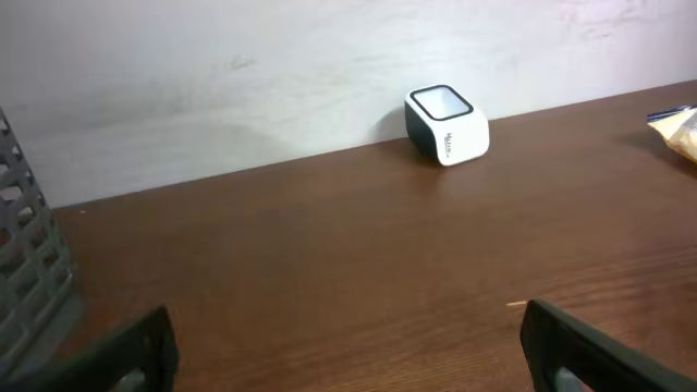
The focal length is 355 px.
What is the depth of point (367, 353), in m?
0.278
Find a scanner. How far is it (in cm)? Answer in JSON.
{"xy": [447, 123], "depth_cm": 50.4}
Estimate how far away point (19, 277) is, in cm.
29.2
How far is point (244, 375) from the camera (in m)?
0.277
